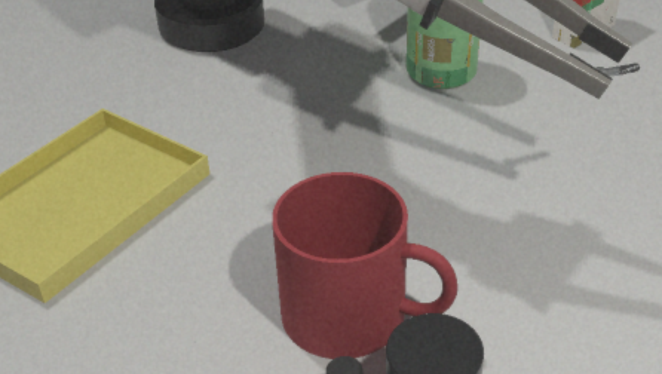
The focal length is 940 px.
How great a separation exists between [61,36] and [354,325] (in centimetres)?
48.8

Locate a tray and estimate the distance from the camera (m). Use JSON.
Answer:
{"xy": [69, 202], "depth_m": 0.739}

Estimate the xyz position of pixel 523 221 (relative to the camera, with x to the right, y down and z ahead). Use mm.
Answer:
(147, 27, 710)

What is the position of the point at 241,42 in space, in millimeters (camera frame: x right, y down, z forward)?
(-84, -137, 904)

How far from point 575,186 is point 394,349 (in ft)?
0.889

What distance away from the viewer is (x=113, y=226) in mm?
694

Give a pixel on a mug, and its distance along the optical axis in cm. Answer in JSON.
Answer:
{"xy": [348, 288], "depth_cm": 57.2}

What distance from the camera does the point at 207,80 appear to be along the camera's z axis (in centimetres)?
86.6

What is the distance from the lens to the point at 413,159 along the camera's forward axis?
77.2 centimetres

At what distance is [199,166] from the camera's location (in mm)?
750

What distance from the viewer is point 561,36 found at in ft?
2.955

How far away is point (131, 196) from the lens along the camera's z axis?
742mm

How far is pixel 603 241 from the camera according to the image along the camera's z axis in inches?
27.19

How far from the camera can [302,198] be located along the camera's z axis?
621 millimetres
